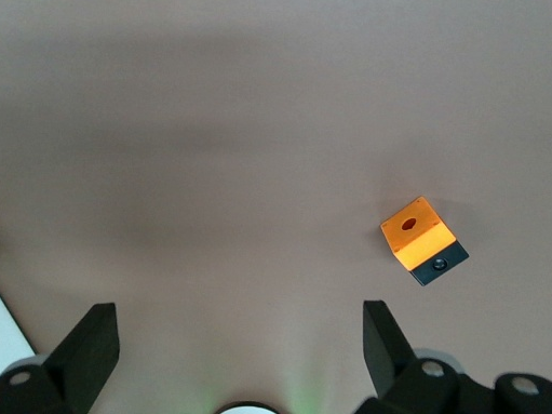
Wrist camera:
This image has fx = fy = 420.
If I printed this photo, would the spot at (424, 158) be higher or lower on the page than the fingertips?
higher

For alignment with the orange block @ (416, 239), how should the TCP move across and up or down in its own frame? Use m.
0.197 metres to the right, 0.083 metres down

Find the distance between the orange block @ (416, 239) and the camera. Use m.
around 0.514 metres

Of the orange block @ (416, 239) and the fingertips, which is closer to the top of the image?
the orange block @ (416, 239)

